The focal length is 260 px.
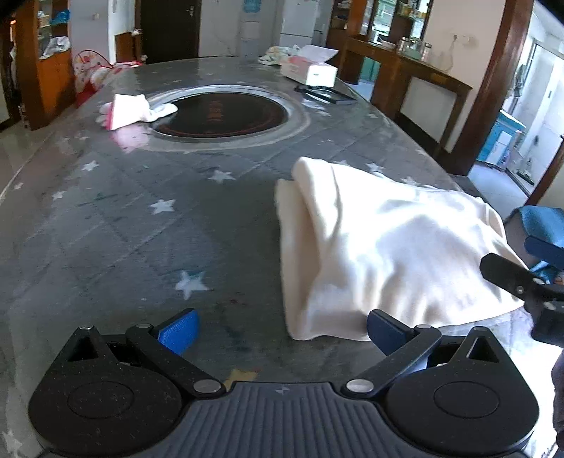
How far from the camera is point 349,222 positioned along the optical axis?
18.9 centimetres

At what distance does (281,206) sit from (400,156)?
0.838 ft

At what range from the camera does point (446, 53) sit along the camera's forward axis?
143.5 cm

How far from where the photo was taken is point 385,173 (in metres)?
0.306

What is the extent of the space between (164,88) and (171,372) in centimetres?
59.1

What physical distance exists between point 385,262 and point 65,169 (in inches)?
14.97

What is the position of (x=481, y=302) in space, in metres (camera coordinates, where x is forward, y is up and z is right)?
(0.169, -0.046, 0.164)

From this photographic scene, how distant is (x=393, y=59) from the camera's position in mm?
1226

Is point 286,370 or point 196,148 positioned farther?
point 196,148

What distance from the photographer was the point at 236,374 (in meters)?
0.138

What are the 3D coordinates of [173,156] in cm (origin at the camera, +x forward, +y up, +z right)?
(27.2, 10.5, -12.8)

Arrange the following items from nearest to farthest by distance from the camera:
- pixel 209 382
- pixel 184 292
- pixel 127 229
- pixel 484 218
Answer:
pixel 209 382, pixel 184 292, pixel 127 229, pixel 484 218

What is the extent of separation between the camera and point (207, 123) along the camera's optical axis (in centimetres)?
34.5

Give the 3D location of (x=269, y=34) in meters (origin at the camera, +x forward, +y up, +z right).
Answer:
(3.012, 3.239, -0.216)

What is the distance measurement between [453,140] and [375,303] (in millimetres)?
2239

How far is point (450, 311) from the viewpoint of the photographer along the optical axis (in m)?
0.163

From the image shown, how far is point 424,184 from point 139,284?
13.49 inches

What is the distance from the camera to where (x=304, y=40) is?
9.661ft

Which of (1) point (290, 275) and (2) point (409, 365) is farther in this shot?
(1) point (290, 275)

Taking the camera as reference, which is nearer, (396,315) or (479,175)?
(396,315)

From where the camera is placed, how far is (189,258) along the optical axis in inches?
7.34

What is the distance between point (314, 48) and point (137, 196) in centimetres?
59.6

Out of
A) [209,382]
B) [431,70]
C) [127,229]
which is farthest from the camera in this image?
[431,70]
